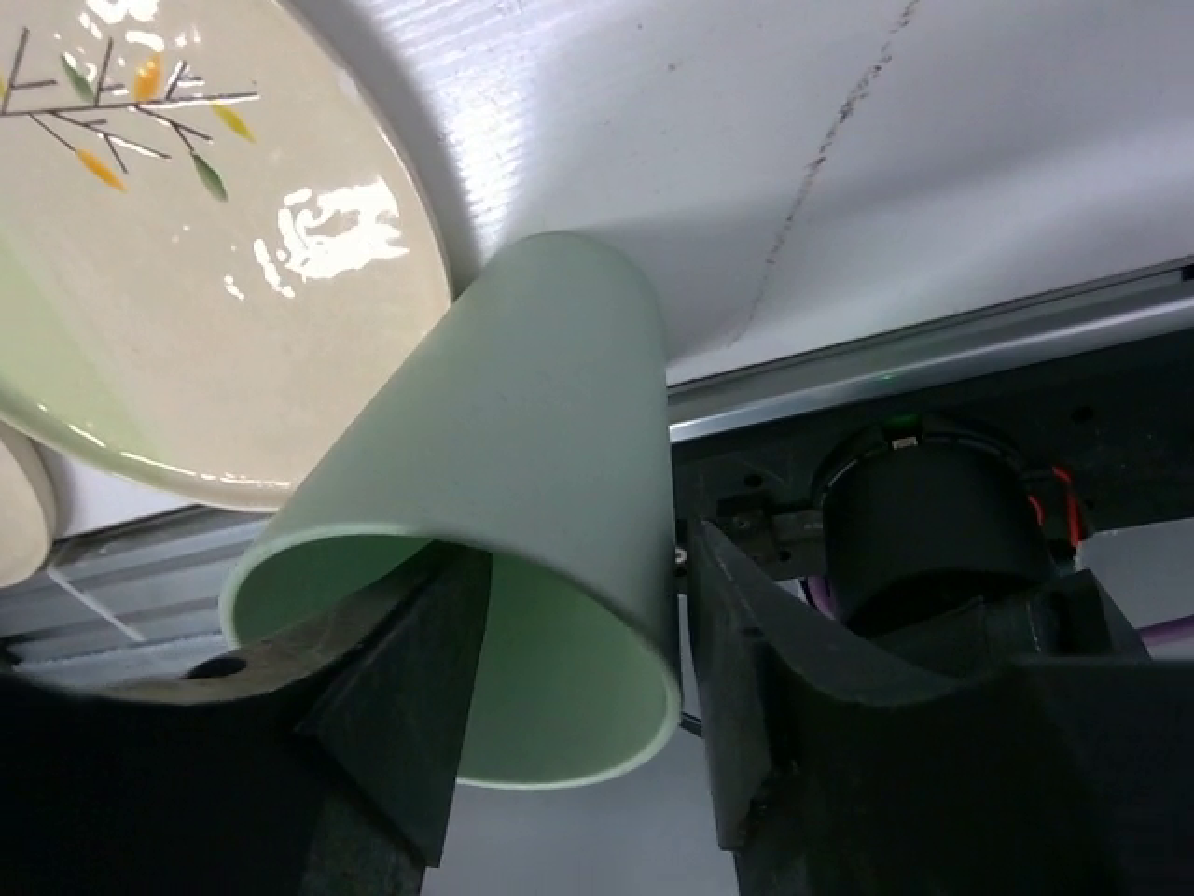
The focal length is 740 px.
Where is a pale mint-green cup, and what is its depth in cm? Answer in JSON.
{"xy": [512, 443], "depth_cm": 12.5}
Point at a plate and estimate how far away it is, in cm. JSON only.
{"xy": [221, 260], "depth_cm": 22.2}
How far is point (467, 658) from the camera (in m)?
0.13
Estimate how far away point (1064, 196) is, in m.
0.19
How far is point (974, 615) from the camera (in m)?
0.15
